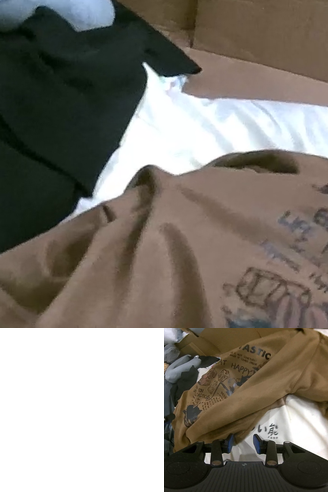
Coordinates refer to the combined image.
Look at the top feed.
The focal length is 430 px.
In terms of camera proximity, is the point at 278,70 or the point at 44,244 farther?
the point at 278,70

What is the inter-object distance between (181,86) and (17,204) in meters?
0.273

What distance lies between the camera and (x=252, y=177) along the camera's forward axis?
282 millimetres

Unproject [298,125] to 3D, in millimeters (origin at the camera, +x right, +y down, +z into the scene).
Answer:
(137, -43, 425)

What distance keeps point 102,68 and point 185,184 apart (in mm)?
143

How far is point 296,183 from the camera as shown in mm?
269

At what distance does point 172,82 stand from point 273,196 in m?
0.259

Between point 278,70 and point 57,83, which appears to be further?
point 278,70

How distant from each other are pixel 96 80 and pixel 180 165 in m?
0.103

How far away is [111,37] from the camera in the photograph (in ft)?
1.244

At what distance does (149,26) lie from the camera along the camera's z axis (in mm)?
561

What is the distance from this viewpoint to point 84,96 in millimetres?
348

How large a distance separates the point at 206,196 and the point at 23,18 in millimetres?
243

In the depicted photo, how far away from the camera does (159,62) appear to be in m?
0.499

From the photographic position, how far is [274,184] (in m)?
0.272

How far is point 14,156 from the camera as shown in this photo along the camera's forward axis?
0.323 meters

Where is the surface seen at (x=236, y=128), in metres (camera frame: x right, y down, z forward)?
(0.070, -0.036, 0.411)

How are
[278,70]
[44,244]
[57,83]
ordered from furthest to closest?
[278,70], [57,83], [44,244]

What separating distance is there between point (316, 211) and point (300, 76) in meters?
0.353

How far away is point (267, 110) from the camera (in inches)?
17.33

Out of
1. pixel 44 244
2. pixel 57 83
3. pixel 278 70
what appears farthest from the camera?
pixel 278 70

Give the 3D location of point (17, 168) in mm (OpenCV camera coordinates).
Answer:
(-114, 1, 319)

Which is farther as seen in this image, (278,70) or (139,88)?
(278,70)
